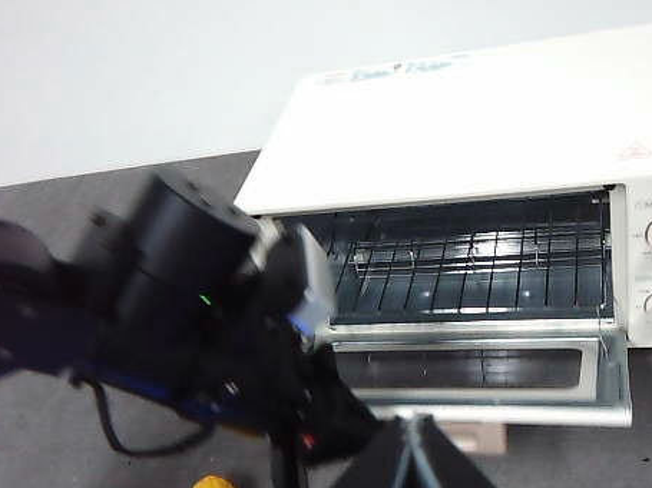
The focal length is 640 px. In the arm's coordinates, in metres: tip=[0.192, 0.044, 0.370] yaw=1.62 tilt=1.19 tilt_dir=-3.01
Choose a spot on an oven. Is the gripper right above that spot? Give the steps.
Oven: at (490, 106)
Going straight down, the gripper lands: below the picture
Offset right in the picture: about 0.032 m
Offset up in the picture: about 0.404 m
Picture right, in the arm's axes = (cos(yaw), sin(yaw)) = (cos(1.62), sin(1.62)) = (-0.049, 0.999)
Picture up, in the arm's axes = (-sin(yaw), cos(yaw)) = (-0.999, -0.049)
Move = offset right * picture right + offset up * picture up = 0.032 * (-0.049, 0.999) + 0.404 * (-0.999, -0.049) = (-0.405, 0.012) m
Target = tip + move = (0.192, 0.044) + (-0.405, 0.012) = (-0.213, 0.056) m
Distance to move = sqrt((-0.405)^2 + 0.012^2) = 0.405 m
Lined up (within 0.02 m)? 0.405 >= 0.02, so no
